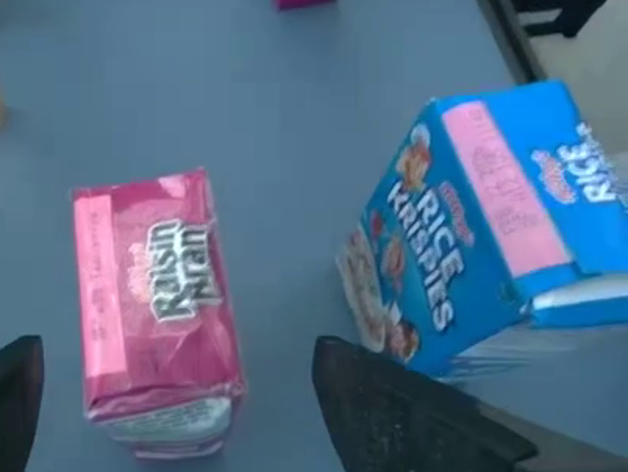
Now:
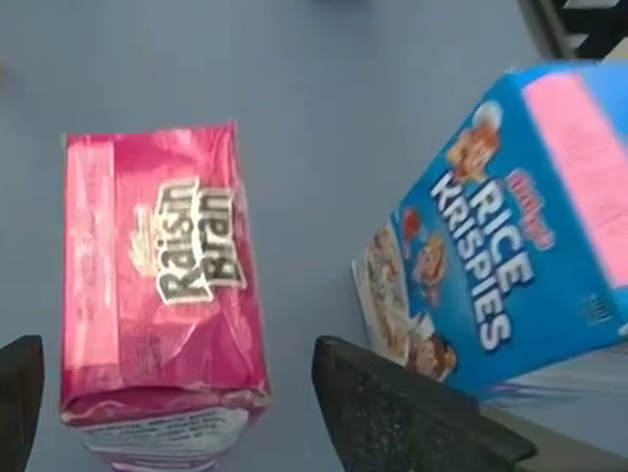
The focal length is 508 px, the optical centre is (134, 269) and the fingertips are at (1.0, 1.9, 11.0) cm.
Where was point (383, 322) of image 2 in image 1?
[364, 310]
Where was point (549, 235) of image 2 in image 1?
[470, 235]
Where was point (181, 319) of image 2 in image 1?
[172, 333]
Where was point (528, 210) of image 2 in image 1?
[456, 214]
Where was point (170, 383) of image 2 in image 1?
[167, 382]
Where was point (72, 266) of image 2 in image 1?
[86, 298]
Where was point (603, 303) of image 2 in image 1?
[509, 290]
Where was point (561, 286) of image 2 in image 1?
[482, 276]
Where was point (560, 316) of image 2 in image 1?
[484, 300]
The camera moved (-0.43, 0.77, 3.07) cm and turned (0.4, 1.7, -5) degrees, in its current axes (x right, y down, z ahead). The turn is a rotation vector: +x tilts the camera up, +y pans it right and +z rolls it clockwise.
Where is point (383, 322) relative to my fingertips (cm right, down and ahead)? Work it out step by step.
Match in image 1: (364, 310)
Lens distortion: small
With the camera's turn undone = (364, 310) rotated by (-0.4, -1.7, 5) degrees = (342, 332)
Shift in x = 342 - 383 = -41 px
Pixels from centre = 342 - 134 = 208 px
Depth = (focal length · move right - pixels from centre · move ahead) / shift = (508 · (-0.43) - 208 · 3.07) / (-41) = (-218.44 - 638.56) / (-41) = -857 / (-41) = 20.9 cm
Right of the camera = (x - centre x) · depth / focal length = (383 - 134) · 20.9 / 508 = 10.2 cm
Down from the camera = (y - centre y) · depth / focal length = (322 - 269) · 20.9 / 508 = 2.2 cm
Offset = (right, down, depth) - fingertips = (10.2, 2.2, 20.9) - (1.0, 1.9, 11.0) = (9.2, 0.3, 9.9) cm
Would closing now pinch that exact spot? no
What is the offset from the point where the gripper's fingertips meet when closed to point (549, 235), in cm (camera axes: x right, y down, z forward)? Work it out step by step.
Match in image 1: (470, 235)
Lens distortion: small
With the camera's turn undone = (470, 235) rotated by (-0.4, -1.7, 5) degrees = (450, 267)
Shift in x = 450 - 549 = -99 px
Pixels from centre = 450 - 134 = 316 px
Depth = (focal length · move right - pixels from centre · move ahead) / shift = (508 · (-0.43) - 316 · 3.07) / (-99) = (-218.44 - 970.12) / (-99) = -1188.56 / (-99) = 12.0 cm
Right of the camera ≈ 10.0 cm
Down from the camera ≈ -0.8 cm
Offset = (right, down, depth) - fingertips = (10.0, -0.8, 12.0) - (1.0, 1.9, 11.0) = (9.0, -2.7, 1.0) cm
Would closing now pinch that exact spot? no
